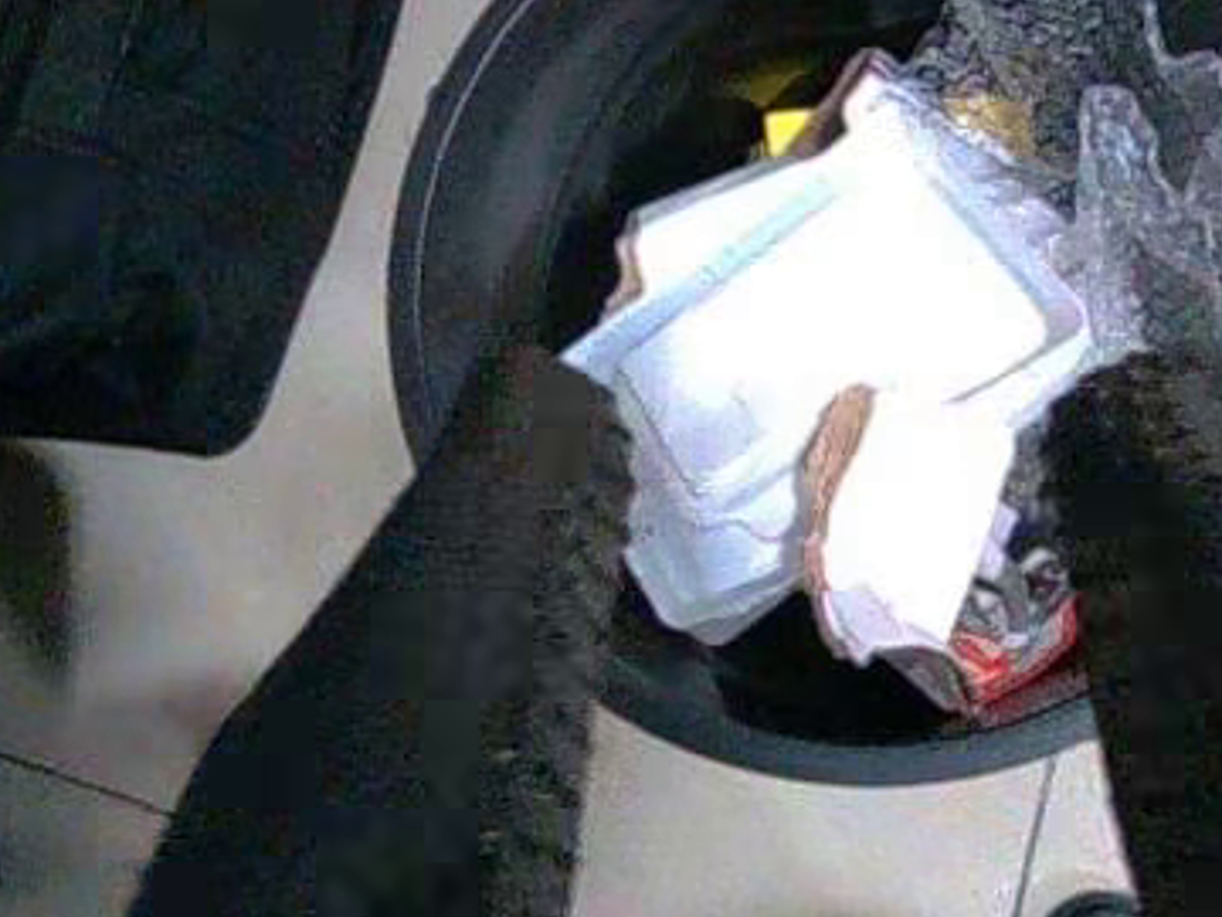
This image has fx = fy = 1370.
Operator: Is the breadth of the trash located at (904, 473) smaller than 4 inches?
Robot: yes
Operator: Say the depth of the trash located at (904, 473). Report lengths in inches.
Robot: 14.9 inches
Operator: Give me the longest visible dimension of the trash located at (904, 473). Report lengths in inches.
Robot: 2.8 inches
